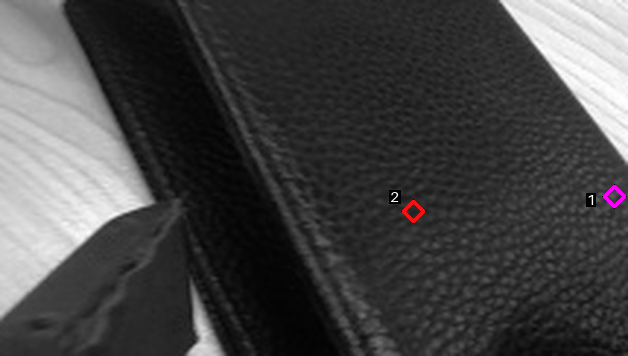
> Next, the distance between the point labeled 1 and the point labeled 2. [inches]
Around 1.8 inches.
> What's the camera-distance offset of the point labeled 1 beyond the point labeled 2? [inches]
Around 0.8 inches.
